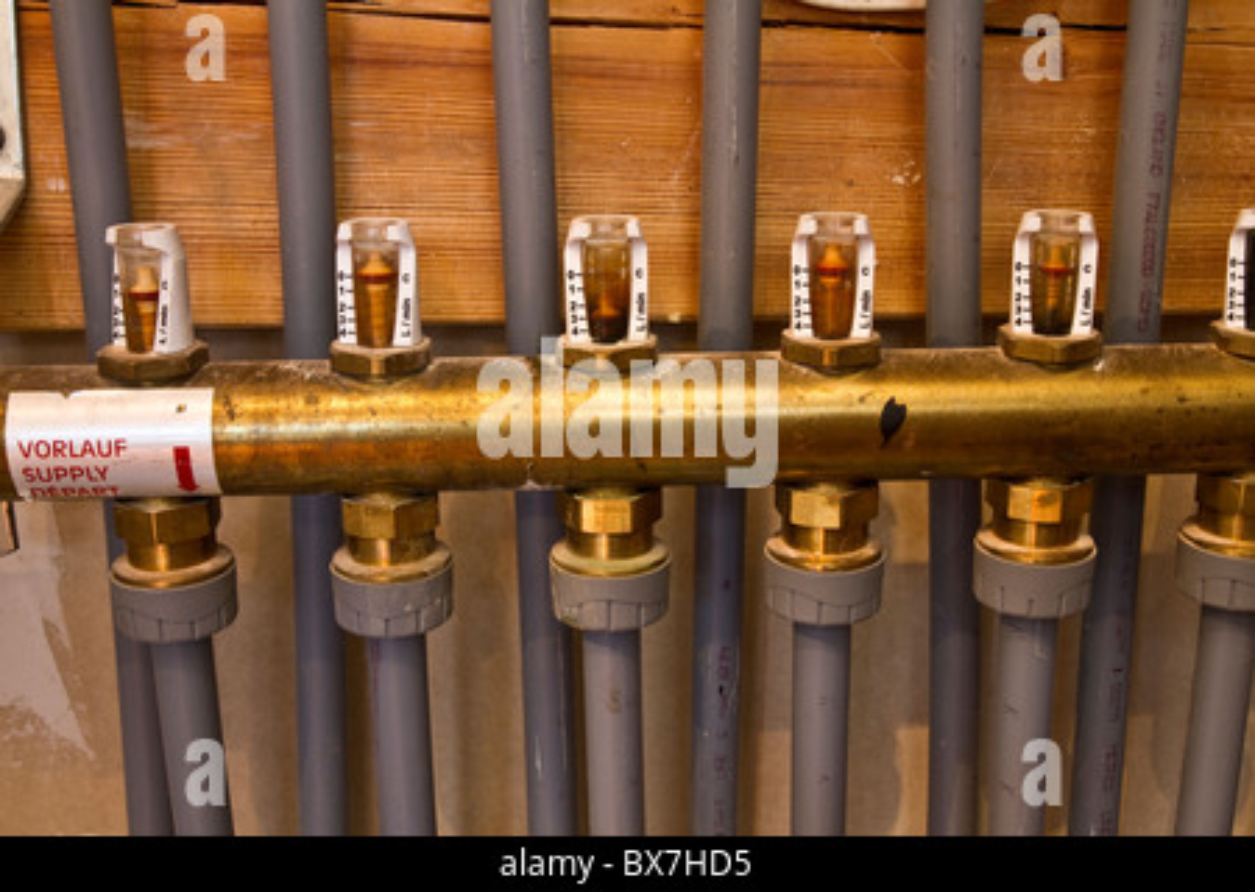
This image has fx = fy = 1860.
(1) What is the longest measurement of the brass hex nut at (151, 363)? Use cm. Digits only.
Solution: 2.7
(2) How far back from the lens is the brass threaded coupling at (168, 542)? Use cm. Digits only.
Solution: 45.3
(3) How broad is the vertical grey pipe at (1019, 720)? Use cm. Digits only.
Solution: 1.5
